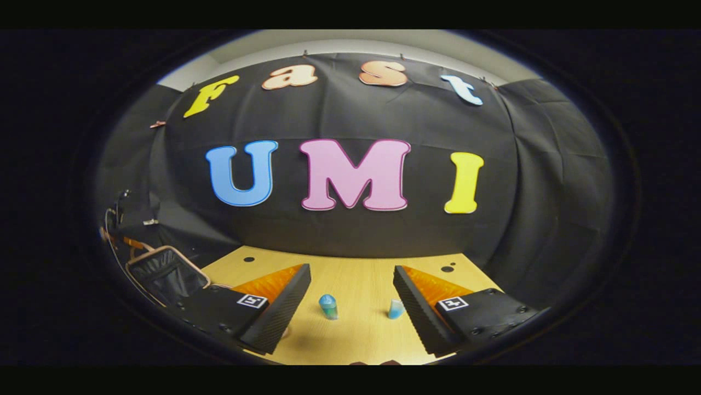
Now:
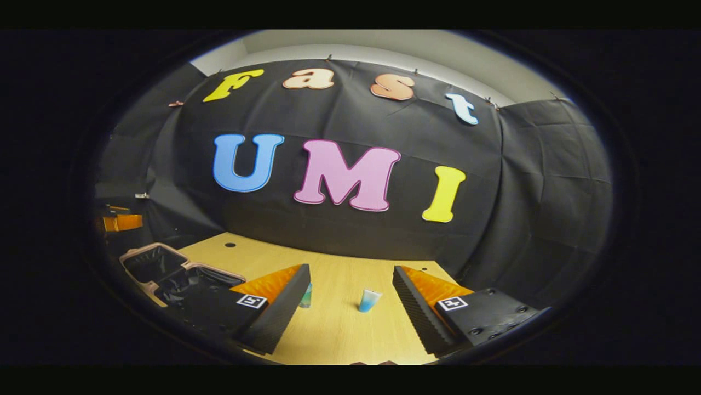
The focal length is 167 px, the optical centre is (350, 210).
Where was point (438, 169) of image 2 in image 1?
[454, 156]
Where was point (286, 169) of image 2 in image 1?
[287, 176]
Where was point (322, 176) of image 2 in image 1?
[328, 179]
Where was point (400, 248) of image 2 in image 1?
[425, 244]
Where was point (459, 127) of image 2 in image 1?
[465, 108]
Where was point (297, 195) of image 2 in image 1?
[305, 203]
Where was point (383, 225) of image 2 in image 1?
[404, 223]
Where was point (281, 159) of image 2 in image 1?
[279, 167]
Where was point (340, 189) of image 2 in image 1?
[351, 191]
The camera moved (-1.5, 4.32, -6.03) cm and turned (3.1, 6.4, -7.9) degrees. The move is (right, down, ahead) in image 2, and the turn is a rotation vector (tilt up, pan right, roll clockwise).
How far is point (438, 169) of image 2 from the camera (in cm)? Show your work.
Match in image 1: (454, 156)
Lens distortion: too large to triangulate
Depth by eye ≈ 63.4 cm
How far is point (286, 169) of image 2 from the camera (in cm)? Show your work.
Match in image 1: (287, 176)
Lens distortion: too large to triangulate
Depth by eye ≈ 62.2 cm
